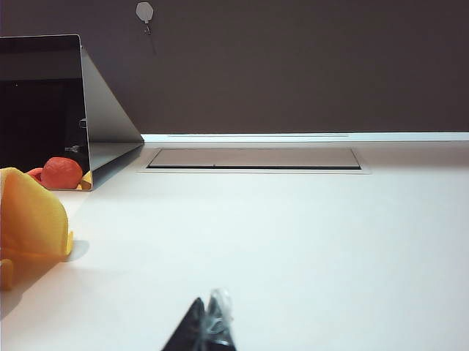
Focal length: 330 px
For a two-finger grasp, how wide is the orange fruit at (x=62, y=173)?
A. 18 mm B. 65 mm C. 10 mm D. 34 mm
B

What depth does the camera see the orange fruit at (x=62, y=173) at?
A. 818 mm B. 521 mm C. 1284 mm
B

